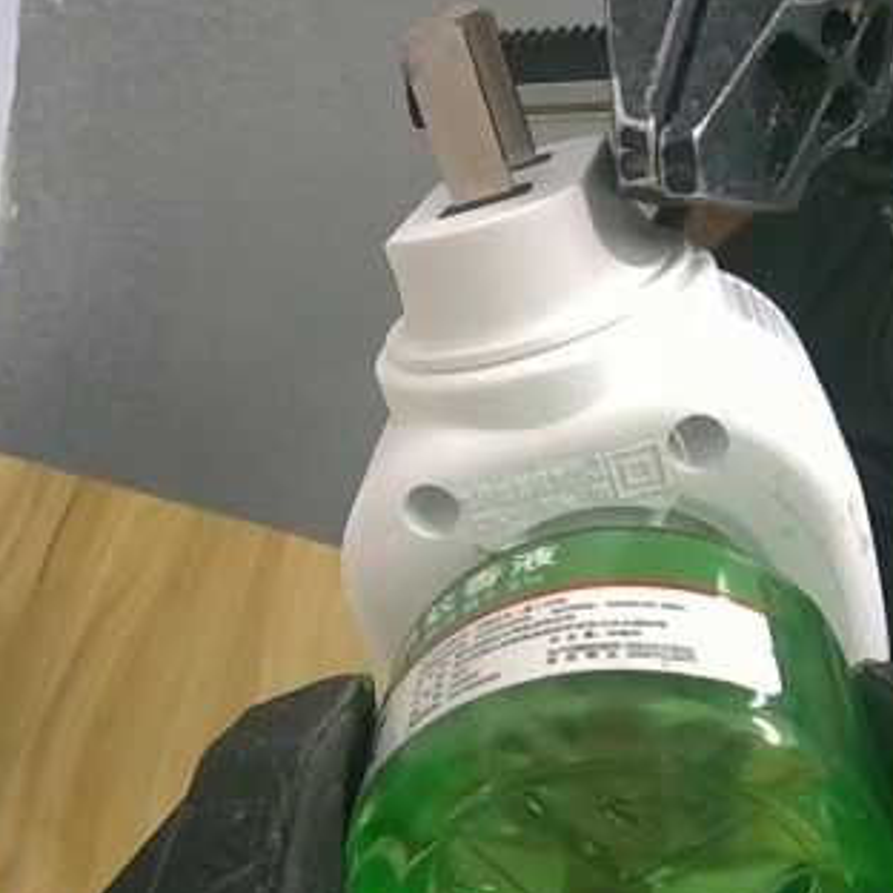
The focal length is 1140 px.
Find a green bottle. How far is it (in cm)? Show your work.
Position in the image: (628, 857)
Endpoints: (356, 817), (888, 817)
Apparent span = 888 - 356 = 532 px
Physical span ≈ 3.8 cm
Distance from the camera = focal length * physical span / apparent span = 1140 * 3.8 / 532 = 8.1 cm
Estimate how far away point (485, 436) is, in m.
0.107
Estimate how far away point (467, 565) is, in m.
0.111
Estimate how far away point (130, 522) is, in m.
0.540
